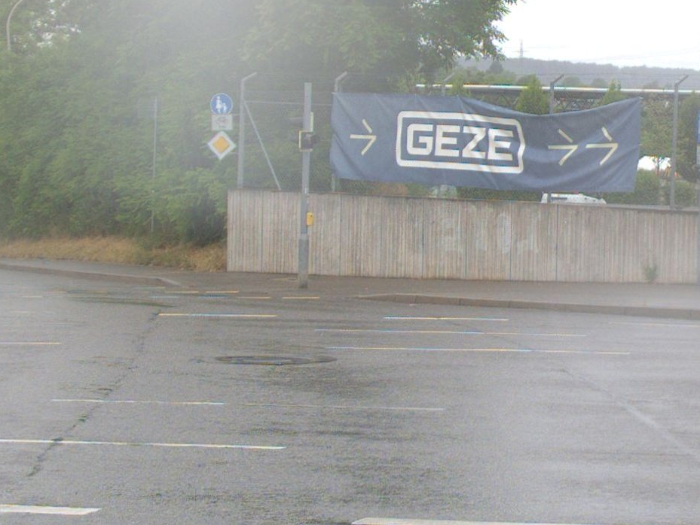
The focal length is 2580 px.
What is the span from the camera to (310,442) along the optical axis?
15871 mm

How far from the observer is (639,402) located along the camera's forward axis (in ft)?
62.5

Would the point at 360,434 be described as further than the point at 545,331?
No

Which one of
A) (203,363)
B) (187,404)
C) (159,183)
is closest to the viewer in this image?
(187,404)

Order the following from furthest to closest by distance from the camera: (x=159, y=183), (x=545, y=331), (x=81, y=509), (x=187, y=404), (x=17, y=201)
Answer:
(x=17, y=201), (x=159, y=183), (x=545, y=331), (x=187, y=404), (x=81, y=509)

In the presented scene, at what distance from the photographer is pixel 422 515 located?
40.6ft

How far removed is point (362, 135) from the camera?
148 feet

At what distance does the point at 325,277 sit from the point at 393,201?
11.5ft

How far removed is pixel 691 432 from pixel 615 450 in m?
0.99

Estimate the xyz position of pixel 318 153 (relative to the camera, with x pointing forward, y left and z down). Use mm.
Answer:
(48782, 593, -2051)

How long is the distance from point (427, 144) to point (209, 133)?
9.72m

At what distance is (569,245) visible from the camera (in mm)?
41805

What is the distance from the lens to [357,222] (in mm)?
45270

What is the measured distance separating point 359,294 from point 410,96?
6655 mm

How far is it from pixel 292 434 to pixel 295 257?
30120 mm

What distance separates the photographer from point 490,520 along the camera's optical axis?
11.9 m

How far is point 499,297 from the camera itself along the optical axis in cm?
3620

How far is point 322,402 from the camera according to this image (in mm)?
18788

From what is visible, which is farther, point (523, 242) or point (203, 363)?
point (523, 242)

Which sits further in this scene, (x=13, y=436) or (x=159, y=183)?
(x=159, y=183)

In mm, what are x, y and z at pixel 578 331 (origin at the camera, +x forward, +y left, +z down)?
(28942, -2564, 774)

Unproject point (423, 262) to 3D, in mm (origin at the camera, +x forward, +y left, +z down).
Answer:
(44101, -1251, 3)

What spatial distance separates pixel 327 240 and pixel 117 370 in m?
19.6
